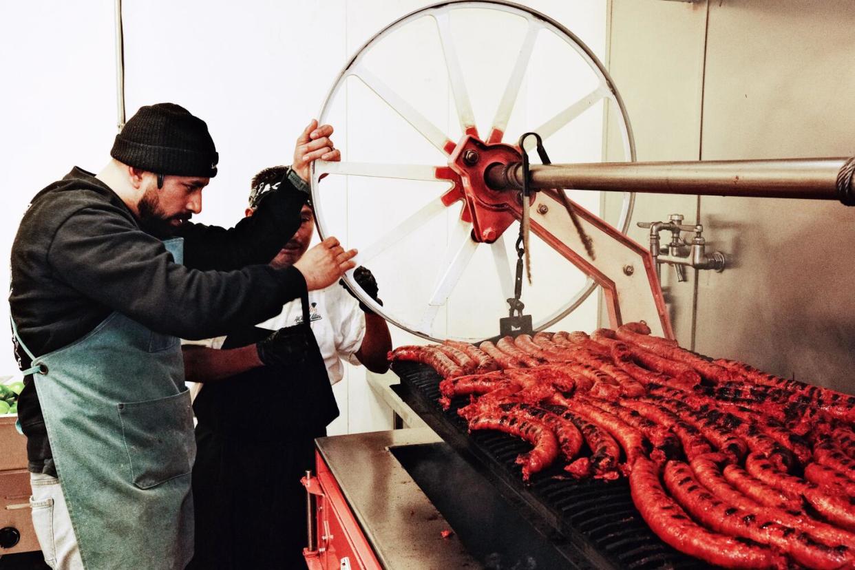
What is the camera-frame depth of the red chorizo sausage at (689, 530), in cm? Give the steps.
Edges: (630, 465), (772, 569)
Actual size across the line of sight ≈ 28.7 cm
Apparent size = √((772 - 630)² + (569 - 465)²) = 176 px
Focal length ≈ 700 px
Depth = focal length · actual size / apparent size = 700 · 28.7 / 176 = 114.1 cm
